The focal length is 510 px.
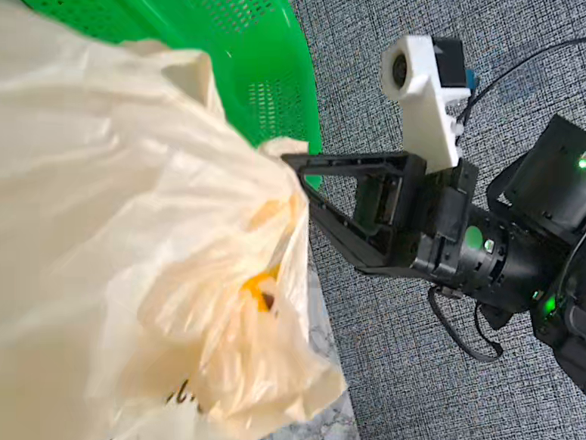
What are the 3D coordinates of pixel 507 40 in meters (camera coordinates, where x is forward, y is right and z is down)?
(0.737, 0.309, -0.234)

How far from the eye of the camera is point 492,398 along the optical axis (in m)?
0.701

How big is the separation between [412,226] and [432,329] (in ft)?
1.649

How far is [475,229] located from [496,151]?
18.61 inches

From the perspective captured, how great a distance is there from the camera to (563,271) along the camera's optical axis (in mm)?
314

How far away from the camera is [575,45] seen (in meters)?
0.698

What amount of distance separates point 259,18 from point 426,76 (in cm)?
40.7

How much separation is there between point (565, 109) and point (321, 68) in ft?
1.226

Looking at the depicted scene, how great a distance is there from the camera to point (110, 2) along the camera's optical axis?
406 mm

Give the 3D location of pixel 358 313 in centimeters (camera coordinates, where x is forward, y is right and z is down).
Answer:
(79.7, 10.9, 14.3)

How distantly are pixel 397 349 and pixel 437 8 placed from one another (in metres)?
0.481

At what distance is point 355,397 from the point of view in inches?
31.09

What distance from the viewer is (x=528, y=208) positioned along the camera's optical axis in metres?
0.320

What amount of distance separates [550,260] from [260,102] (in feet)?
1.442

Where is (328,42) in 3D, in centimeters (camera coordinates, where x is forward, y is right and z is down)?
(85.4, 6.3, -25.7)

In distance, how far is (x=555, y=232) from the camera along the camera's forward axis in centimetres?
31.7

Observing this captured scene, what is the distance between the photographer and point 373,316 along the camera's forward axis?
2.580 ft

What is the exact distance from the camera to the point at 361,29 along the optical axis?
2.728 feet
